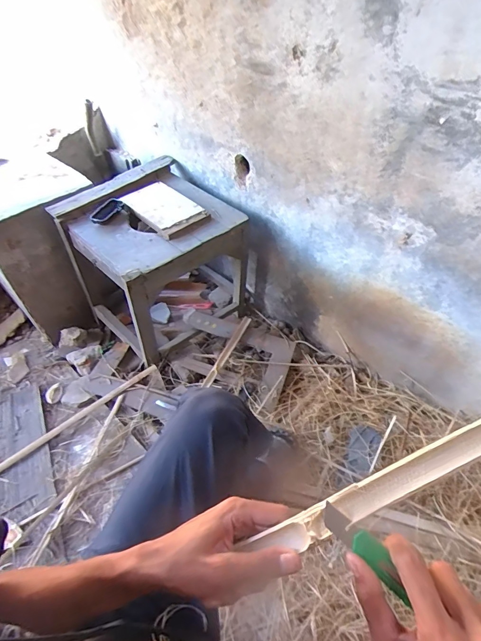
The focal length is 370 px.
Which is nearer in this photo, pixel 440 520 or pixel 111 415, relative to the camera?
pixel 440 520

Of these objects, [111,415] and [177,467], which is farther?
[111,415]

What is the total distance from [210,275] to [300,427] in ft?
2.28

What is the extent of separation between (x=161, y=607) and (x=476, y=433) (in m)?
0.47

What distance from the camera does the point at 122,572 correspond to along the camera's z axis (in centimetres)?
34.2

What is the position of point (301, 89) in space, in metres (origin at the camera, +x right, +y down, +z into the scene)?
(0.138, -0.517, 0.837)

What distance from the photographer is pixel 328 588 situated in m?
0.82

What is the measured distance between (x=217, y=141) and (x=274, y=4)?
0.36m

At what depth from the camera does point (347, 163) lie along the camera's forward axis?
86.5cm

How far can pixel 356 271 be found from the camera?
3.314 feet

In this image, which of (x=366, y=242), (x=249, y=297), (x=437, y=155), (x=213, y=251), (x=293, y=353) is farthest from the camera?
(x=249, y=297)

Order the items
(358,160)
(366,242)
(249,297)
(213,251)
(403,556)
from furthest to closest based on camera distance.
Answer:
(249,297) → (213,251) → (366,242) → (358,160) → (403,556)

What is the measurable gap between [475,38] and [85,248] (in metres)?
0.98

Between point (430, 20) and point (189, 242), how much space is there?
0.69 m

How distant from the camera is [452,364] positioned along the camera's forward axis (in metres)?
0.99

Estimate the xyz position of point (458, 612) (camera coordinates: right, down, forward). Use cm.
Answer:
(15.7, 21.1, 26.9)

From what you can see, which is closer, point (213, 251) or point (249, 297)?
point (213, 251)

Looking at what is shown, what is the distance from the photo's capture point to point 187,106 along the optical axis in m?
1.17

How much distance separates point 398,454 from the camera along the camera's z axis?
0.96m

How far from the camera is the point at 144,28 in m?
1.14

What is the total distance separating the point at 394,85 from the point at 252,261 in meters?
0.70

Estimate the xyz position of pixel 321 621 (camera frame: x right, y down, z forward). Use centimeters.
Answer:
(16.4, 60.8, 75.5)

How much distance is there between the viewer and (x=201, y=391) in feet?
1.88
